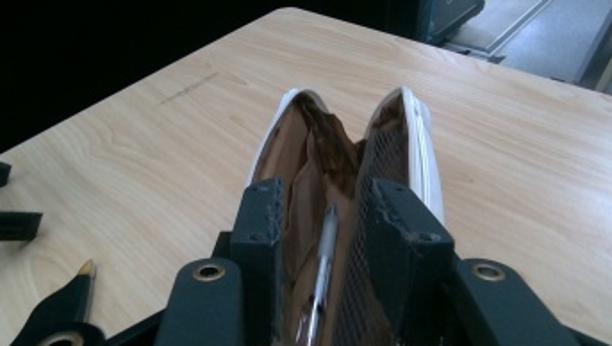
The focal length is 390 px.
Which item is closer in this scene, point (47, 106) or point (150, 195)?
point (150, 195)

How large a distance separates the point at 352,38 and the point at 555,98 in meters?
0.250

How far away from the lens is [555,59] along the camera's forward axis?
5.219ft

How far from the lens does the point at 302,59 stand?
0.493 meters

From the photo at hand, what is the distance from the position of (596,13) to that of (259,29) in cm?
195.9

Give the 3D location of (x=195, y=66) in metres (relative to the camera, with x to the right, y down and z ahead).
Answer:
(-0.145, -0.138, 0.506)

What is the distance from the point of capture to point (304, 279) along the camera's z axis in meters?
0.259

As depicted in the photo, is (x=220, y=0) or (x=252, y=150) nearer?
(x=252, y=150)

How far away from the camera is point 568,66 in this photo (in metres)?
1.547

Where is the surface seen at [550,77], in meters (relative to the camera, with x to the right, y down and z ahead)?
(0.924, -0.361, 1.503)

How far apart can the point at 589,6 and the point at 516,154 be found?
2.096 meters

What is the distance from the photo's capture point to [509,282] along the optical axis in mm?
68

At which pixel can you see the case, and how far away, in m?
(420,143), 0.202 m

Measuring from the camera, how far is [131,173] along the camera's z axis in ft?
1.202

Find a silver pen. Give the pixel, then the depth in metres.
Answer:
(322, 277), 0.258 metres

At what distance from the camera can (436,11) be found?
1.559m

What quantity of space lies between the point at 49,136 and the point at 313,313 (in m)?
0.370

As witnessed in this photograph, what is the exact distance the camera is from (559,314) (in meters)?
0.239

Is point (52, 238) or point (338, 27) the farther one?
point (338, 27)
